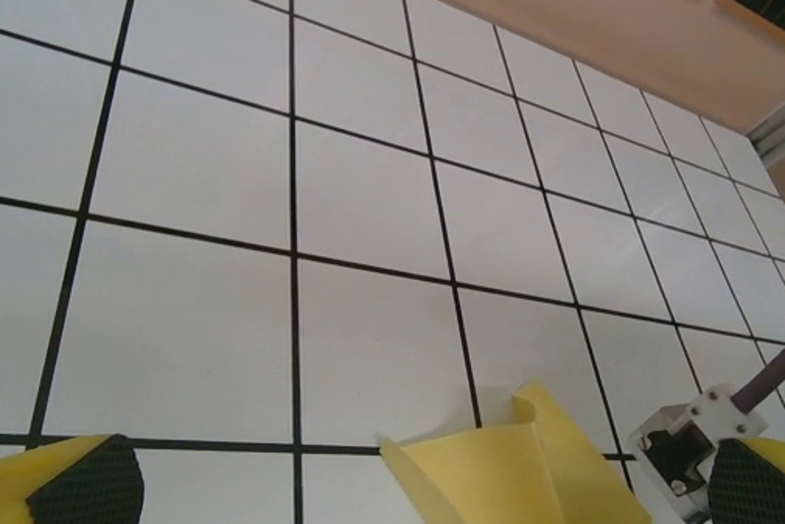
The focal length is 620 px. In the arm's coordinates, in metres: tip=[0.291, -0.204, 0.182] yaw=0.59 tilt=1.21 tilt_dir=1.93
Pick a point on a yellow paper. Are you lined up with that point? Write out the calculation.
Yellow paper: pixel (529, 503)
Spot straight below the gripper: below the image
Gap right in the image ≈ 0.162 m
Gap up in the image ≈ 0.060 m
Image right, in the arm's axes = (cos(yaw), sin(yaw)) = (cos(0.59), sin(0.59)) = (0.831, 0.556)
Image up, in the arm's axes = (-sin(yaw), cos(yaw)) = (-0.556, 0.831)
Move = gap right * image right + gap up * image up = 0.162 * (0.831, 0.556) + 0.060 * (-0.556, 0.831) = (0.101, 0.140) m
New position = tip + move = (0.291, -0.204) + (0.101, 0.140) = (0.392, -0.064) m
Distance to move = sqrt(0.101^2 + 0.140^2) = 0.173 m
Lined up (within 0.02 m)? 0.173 >= 0.02, so no
